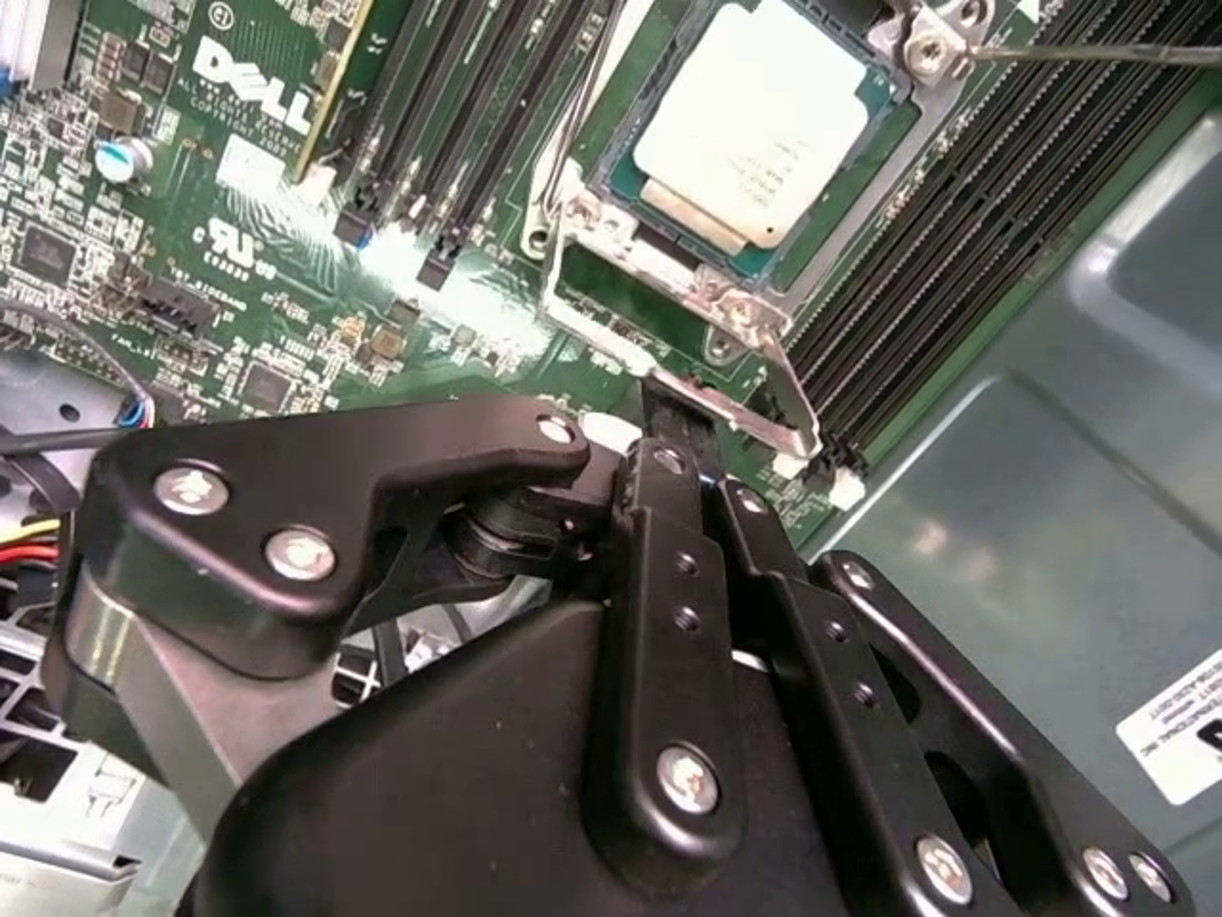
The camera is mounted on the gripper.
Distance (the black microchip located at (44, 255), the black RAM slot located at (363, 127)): 8.9cm
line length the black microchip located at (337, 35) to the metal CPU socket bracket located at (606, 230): 7.2cm
